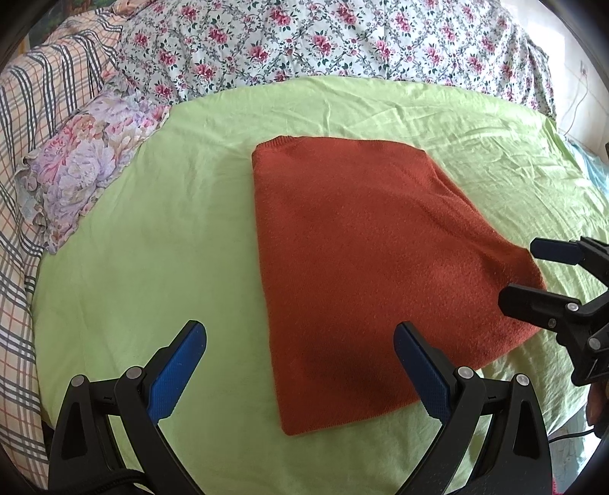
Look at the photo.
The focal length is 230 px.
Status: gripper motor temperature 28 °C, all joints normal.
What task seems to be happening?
Folding a garment
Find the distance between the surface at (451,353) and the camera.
12.6cm
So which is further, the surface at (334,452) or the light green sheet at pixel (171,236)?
the light green sheet at pixel (171,236)
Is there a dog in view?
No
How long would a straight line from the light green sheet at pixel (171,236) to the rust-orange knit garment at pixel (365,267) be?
23.4cm
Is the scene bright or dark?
Bright
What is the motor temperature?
28 °C
